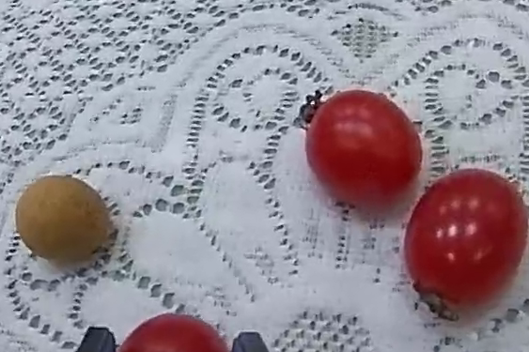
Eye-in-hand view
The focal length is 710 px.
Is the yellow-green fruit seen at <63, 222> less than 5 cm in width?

yes

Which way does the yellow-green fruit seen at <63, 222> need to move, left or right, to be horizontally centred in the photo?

right

